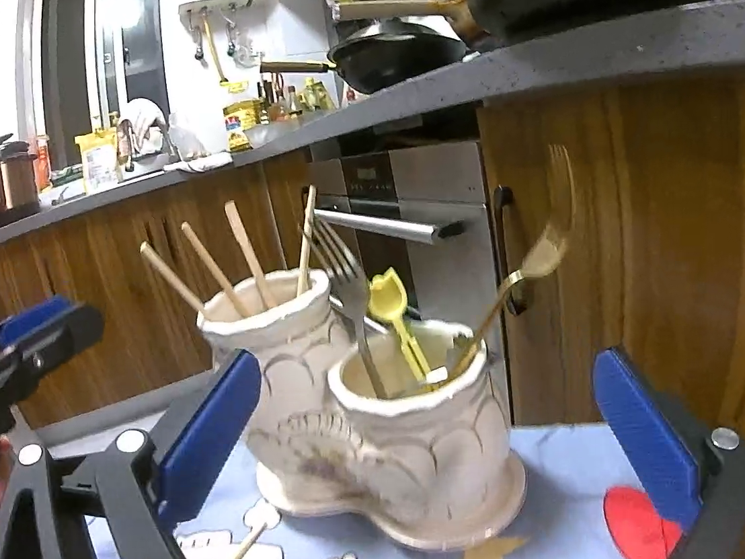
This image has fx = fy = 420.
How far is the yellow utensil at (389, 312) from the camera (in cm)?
23.8
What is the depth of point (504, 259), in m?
0.47
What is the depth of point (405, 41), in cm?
94.7
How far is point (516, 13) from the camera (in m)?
0.32
